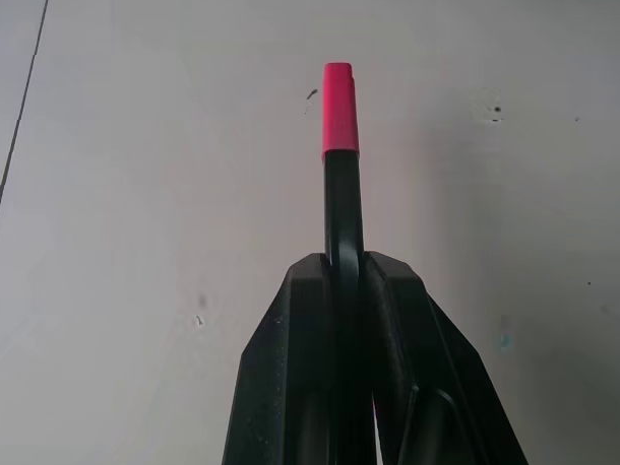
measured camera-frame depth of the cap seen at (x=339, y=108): 0.108m
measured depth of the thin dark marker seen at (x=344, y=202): 0.096m
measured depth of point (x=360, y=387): 0.076m
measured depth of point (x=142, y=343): 0.140m
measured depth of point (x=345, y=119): 0.105m
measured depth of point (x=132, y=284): 0.151m
